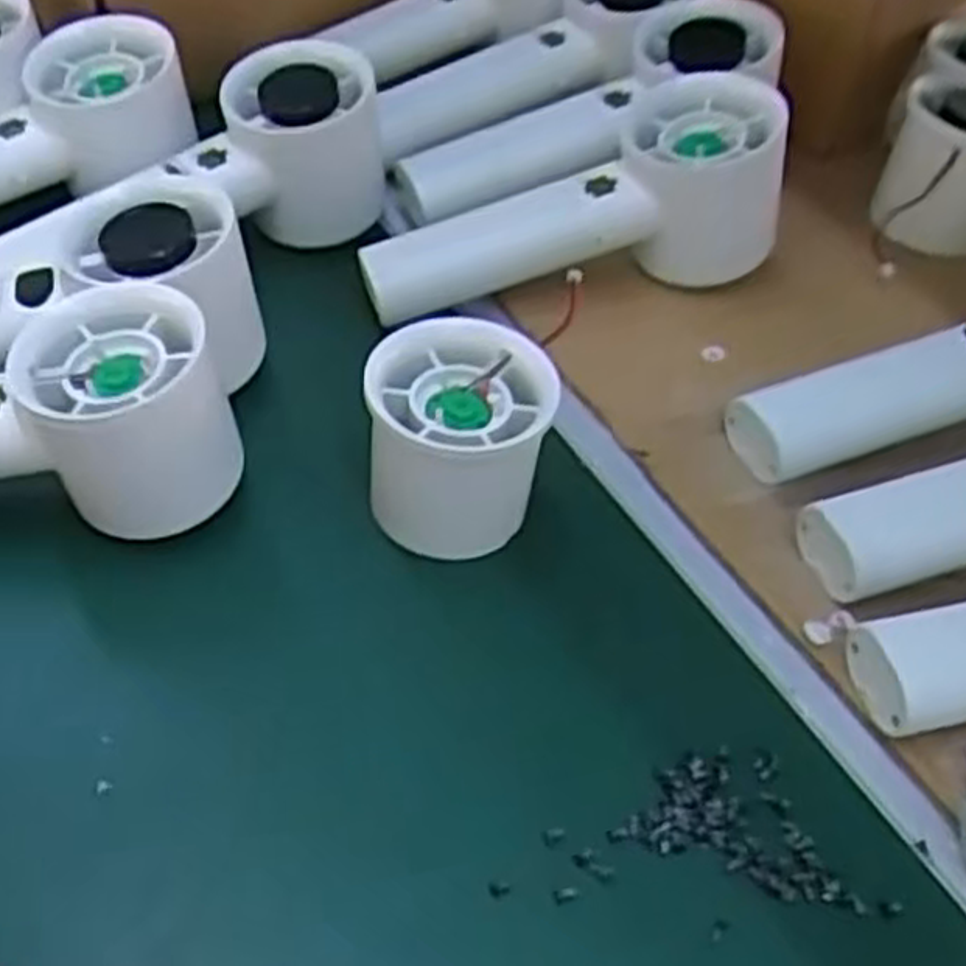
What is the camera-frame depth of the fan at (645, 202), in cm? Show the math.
Edge pixels: (358, 252), (782, 202)
True span parallel to the image plane ≈ 15.6 cm
Apparent span = √((782 − 358)² + (252 − 202)²) = 427 px
Focal length ≈ 1140 px
Depth = focal length × true span ÷ apparent span = 1140 × 15.6 ÷ 427 = 41.6 cm
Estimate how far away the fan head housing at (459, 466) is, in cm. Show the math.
Edge pixels: (460, 316), (460, 561)
True span parallel to the image plane ≈ 7.5 cm
Apparent span = 561 − 316 = 245 px
Depth = focal length × true span ÷ apparent span = 1140 × 7.5 ÷ 245 = 34.9 cm
